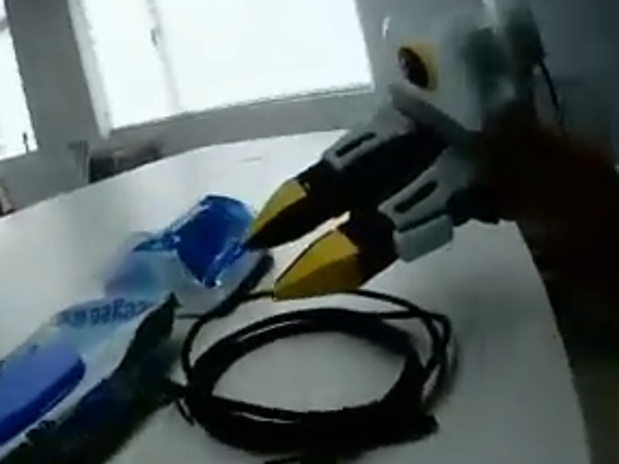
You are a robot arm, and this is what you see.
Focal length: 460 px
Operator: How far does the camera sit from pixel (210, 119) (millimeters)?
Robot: Approx. 2535mm
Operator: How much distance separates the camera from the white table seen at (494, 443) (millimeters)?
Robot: Approx. 168mm
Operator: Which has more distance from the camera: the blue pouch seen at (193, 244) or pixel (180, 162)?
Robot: Pixel (180, 162)
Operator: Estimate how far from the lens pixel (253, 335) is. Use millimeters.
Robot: Approx. 275mm
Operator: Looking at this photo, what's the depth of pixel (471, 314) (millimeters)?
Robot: Approx. 276mm
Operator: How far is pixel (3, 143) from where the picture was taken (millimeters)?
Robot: Approx. 3073mm
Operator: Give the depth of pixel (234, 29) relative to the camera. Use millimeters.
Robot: Approx. 2368mm
